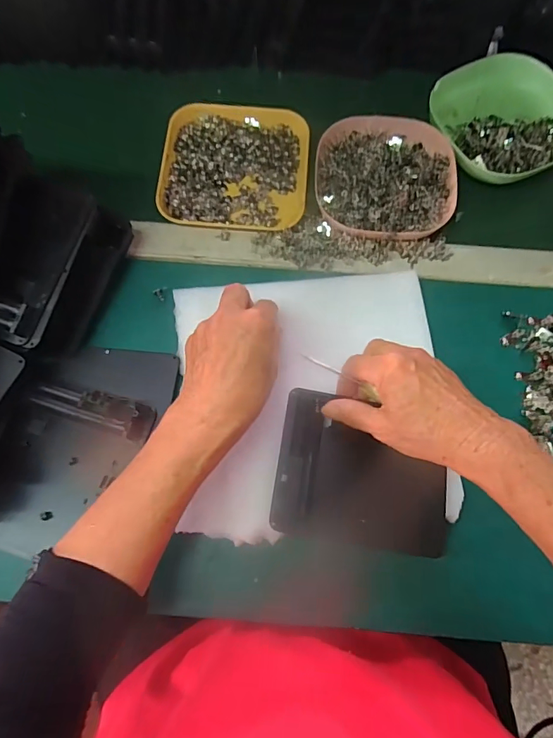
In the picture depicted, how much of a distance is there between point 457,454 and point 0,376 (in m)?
0.333

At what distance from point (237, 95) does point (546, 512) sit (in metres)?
0.499

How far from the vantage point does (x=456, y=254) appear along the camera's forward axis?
42.3cm

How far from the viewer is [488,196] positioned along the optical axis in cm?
45.0

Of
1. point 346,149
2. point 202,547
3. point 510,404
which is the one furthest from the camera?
point 346,149

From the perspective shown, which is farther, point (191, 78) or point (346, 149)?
point (191, 78)

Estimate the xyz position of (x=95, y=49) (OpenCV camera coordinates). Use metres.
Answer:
(-0.198, -0.350, 0.478)

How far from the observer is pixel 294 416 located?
0.351m

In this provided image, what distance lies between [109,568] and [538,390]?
0.367 meters

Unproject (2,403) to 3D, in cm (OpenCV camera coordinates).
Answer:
(-21.1, 2.6, 33.5)

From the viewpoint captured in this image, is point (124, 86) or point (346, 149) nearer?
point (346, 149)

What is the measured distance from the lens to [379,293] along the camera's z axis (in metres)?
0.409

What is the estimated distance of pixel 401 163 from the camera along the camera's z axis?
0.425 m

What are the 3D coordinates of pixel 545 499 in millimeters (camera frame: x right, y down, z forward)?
(155, 75, 252)

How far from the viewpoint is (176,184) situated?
0.441 meters

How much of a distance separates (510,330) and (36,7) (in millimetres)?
572

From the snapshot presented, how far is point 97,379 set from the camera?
36.9 cm

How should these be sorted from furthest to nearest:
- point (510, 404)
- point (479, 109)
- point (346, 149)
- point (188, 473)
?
point (479, 109) → point (346, 149) → point (510, 404) → point (188, 473)

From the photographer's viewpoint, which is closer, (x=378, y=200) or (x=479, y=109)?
(x=378, y=200)

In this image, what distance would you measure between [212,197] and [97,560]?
0.343 m

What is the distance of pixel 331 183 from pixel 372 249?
77 millimetres

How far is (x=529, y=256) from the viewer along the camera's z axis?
0.426 metres

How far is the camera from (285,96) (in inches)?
19.65
